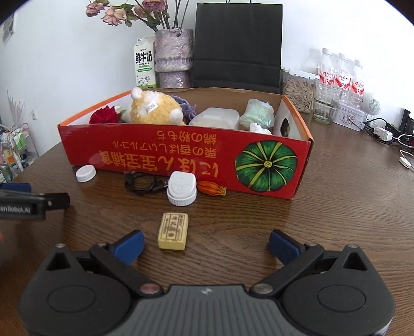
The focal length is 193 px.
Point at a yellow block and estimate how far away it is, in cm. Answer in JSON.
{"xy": [172, 231], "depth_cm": 15.1}
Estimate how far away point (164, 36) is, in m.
0.442
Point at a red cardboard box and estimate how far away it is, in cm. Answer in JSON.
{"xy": [181, 157], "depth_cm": 19.5}
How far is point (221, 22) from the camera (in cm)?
40.2
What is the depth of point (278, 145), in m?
0.160
